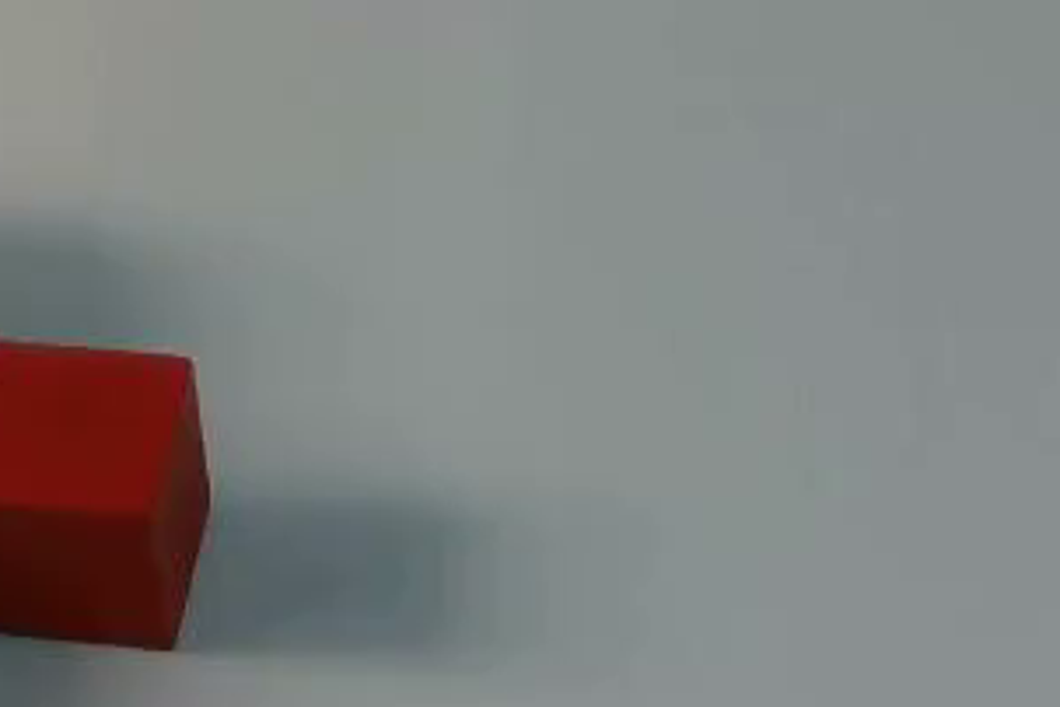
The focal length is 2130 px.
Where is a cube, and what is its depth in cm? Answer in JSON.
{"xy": [71, 495], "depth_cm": 45.2}
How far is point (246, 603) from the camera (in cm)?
49.1
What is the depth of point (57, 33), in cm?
64.4
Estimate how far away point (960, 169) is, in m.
0.578
